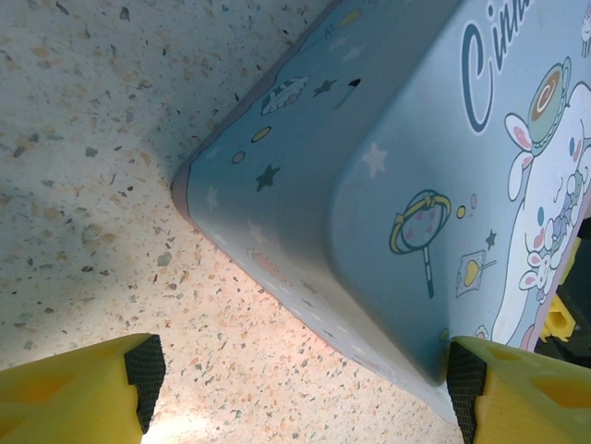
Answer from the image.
lateral and vertical end effector move to the cartoon tin at [368, 185] (inches; use signs: + is left and down)	-0.5, -1.9
depth to the cartoon tin at [368, 185] (inches)	2.6
